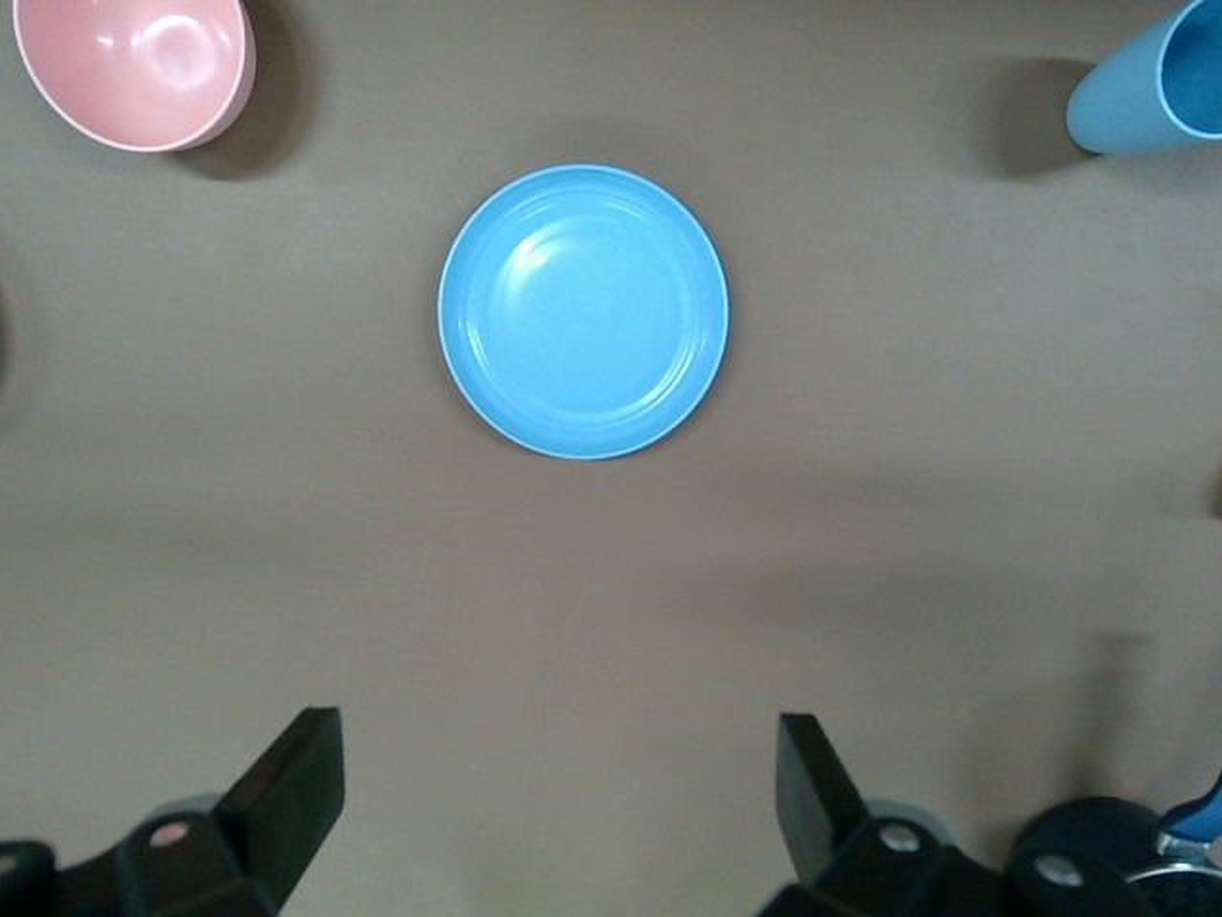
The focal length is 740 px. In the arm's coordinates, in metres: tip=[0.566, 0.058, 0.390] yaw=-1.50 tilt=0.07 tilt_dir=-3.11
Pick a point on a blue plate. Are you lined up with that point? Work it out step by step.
Blue plate: at (583, 314)
Going straight down, the gripper lands at: (596, 450)
Offset right in the picture ≈ -0.007 m
Offset up in the picture ≈ 0.096 m
Picture right, in the arm's axes = (cos(yaw), sin(yaw)) = (cos(-1.50), sin(-1.50)) = (0.071, -0.997)
Picture up, in the arm's axes = (-sin(yaw), cos(yaw)) = (0.997, 0.071)
Move = offset right × picture right + offset up × picture up = -0.007 × (0.071, -0.997) + 0.096 × (0.997, 0.071) = (0.095, 0.014) m
Target = tip + move = (0.566, 0.058) + (0.095, 0.014) = (0.661, 0.072) m
Distance to move = √(0.095² + 0.014²) = 0.096 m
Lined up (within 0.02 m)? 0.096 ≥ 0.02, so no
